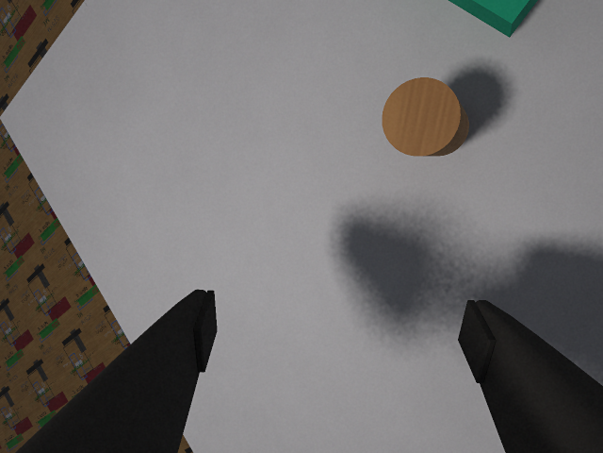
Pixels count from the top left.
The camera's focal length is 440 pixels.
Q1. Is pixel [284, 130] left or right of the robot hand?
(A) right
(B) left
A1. (B)

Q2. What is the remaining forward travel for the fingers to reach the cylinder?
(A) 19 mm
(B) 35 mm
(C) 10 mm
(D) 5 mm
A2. (B)

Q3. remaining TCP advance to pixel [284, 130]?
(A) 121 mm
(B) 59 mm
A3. (A)

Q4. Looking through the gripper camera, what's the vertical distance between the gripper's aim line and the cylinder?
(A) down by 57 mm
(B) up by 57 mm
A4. (B)

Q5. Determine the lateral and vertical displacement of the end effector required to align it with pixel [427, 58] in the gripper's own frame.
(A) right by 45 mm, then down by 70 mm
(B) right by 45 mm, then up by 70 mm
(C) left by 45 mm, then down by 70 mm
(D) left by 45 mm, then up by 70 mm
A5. (B)

